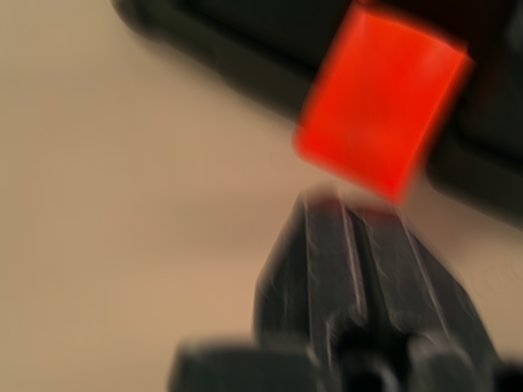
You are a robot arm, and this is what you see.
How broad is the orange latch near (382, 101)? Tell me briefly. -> About 0.03 metres across.
